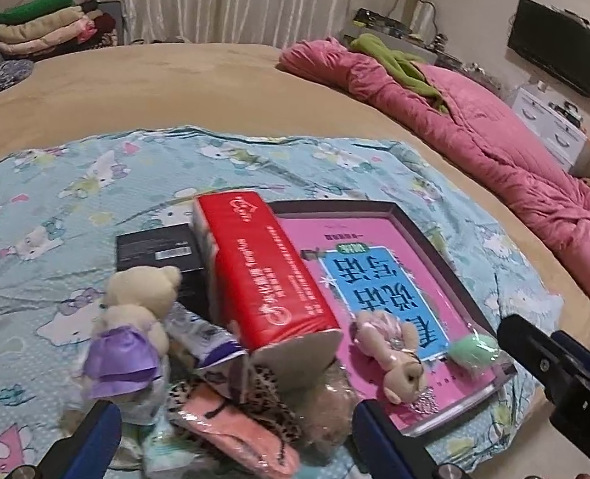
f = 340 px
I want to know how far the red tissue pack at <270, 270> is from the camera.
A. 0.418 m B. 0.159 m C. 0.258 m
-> C
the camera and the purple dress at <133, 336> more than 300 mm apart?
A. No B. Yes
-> A
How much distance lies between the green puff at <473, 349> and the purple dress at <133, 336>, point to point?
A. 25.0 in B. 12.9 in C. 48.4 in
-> B
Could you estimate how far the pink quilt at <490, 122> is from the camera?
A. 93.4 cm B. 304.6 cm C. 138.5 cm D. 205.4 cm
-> A
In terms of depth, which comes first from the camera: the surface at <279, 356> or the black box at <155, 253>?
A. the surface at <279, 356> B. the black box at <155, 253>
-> A
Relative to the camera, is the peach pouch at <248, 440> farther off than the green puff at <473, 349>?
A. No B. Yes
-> A
